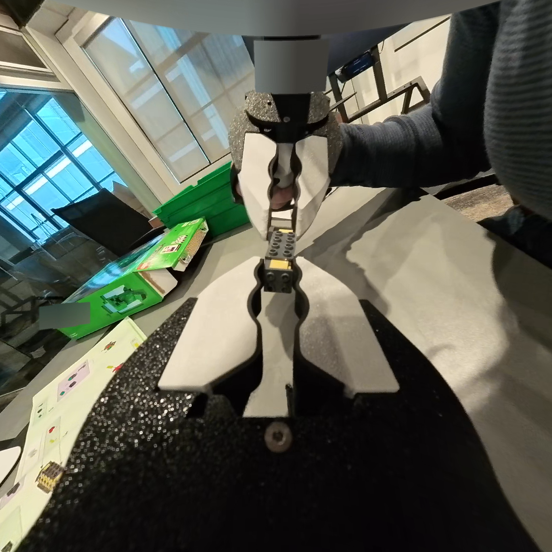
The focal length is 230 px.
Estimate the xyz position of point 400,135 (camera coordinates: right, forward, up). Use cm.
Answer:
(14.3, 26.5, 16.1)

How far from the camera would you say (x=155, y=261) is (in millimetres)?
423

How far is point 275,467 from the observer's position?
0.045 meters

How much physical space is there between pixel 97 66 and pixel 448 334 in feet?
16.914

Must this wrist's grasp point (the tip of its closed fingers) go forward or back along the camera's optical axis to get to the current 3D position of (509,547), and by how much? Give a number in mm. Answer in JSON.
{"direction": "back", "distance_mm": 104}

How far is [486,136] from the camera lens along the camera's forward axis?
15.9 cm

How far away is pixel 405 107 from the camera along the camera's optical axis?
252.1cm

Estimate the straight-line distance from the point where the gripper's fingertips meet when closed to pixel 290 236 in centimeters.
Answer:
2.0

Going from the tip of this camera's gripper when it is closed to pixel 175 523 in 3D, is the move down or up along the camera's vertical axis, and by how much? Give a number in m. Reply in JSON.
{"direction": "down", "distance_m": 0.051}

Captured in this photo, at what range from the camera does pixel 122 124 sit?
11.955ft

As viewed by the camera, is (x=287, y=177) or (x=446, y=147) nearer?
(x=287, y=177)

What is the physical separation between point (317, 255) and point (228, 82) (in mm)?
4224

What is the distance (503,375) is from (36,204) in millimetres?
6073

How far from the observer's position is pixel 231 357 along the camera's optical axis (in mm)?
71

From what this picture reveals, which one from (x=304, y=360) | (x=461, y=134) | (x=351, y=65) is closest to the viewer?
(x=304, y=360)

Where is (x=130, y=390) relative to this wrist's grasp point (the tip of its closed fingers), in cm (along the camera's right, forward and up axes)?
(-3.9, -8.2, -4.0)

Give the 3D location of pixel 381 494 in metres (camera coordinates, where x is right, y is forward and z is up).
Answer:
(0.019, 0.042, -0.040)

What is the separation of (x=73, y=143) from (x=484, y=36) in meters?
5.354

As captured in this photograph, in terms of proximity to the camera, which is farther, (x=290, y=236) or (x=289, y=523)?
(x=290, y=236)

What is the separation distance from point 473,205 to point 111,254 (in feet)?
14.116

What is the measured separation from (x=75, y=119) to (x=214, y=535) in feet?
16.202

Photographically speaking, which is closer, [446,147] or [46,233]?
[446,147]

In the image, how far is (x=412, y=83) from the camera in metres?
2.234

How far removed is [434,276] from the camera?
19.8 centimetres

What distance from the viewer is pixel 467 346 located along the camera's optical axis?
0.479 ft

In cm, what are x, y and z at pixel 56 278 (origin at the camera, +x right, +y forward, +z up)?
(-333.0, 351.3, -3.7)

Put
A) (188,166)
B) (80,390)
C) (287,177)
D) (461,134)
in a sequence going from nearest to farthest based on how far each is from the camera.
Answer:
(287,177), (461,134), (80,390), (188,166)
